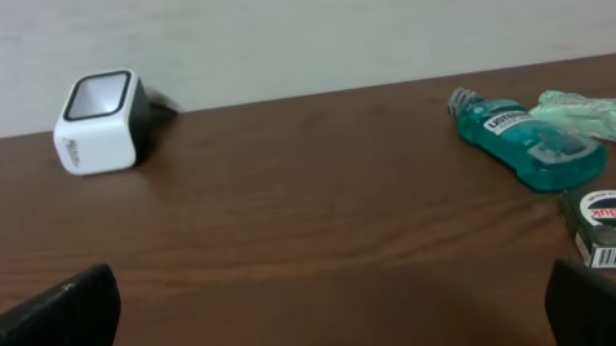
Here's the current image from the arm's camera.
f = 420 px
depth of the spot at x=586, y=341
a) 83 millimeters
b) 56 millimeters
a
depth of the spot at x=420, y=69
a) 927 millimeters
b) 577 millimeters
b
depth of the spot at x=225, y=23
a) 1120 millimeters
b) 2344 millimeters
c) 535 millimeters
c
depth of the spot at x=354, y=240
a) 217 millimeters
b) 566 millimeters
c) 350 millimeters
c
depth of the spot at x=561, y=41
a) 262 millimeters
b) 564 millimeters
b
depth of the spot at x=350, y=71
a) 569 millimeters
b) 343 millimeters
a
